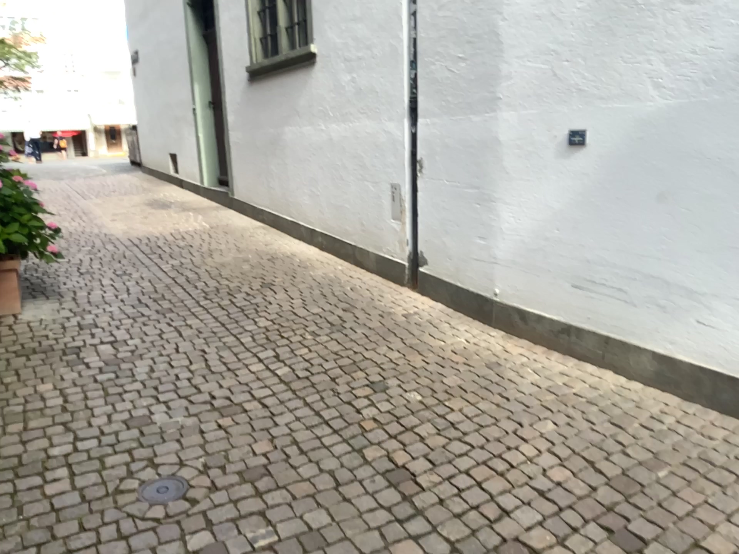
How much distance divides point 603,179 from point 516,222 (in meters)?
0.65

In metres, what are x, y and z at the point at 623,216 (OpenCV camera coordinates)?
(1.32, -0.31, 3.06)

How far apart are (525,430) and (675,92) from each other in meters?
1.68

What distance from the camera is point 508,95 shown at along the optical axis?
3.58 m

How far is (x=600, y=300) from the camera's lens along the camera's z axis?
324 centimetres

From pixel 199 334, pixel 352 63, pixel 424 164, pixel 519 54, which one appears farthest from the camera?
pixel 352 63

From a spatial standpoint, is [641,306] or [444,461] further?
[641,306]

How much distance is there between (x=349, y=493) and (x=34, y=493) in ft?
3.97

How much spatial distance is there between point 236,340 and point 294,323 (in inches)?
17.3

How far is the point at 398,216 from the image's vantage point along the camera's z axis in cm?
482

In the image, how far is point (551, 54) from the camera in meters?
3.27

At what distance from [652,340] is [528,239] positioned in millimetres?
919

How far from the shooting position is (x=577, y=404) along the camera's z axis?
2.93 metres

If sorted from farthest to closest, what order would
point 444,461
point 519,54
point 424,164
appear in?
point 424,164, point 519,54, point 444,461

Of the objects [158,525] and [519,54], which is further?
[519,54]

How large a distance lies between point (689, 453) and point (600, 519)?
0.62m

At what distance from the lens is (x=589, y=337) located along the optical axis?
3332mm

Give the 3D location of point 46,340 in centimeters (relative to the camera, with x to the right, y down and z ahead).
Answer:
(-201, 40, 383)

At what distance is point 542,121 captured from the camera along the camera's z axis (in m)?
3.38

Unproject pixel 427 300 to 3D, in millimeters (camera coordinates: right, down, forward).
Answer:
(474, 169, 4480)

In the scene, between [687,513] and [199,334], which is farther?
[199,334]

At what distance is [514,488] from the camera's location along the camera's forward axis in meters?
2.37

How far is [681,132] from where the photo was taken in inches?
108
